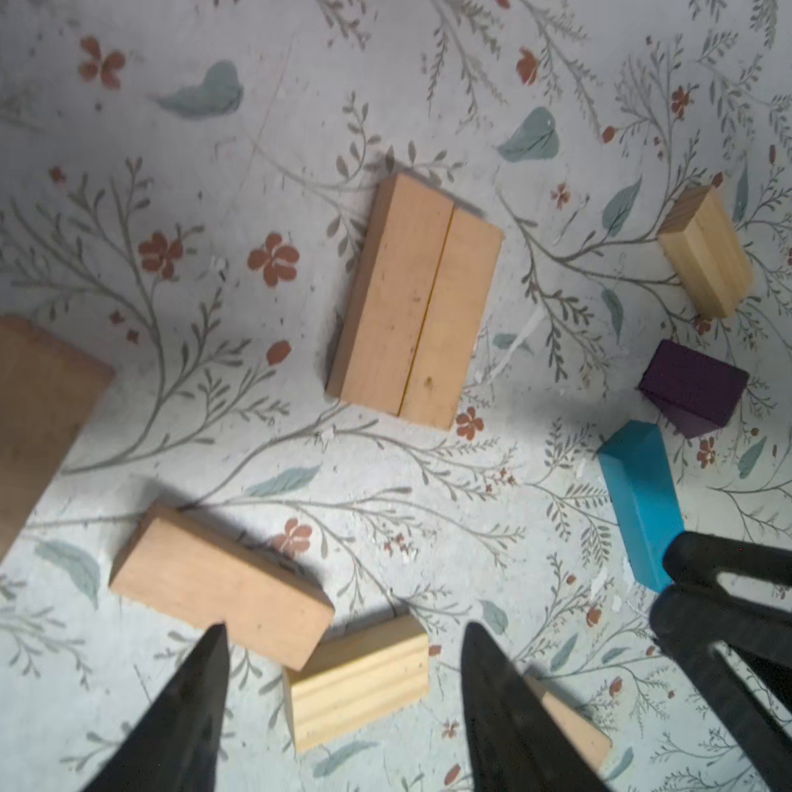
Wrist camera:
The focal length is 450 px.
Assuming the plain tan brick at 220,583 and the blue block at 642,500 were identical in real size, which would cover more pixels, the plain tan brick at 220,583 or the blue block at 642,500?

the plain tan brick

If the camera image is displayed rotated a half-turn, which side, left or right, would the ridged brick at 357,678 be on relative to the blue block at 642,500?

right

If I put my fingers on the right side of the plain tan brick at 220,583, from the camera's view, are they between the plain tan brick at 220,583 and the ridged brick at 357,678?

yes

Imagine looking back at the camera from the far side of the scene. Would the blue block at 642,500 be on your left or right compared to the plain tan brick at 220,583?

left

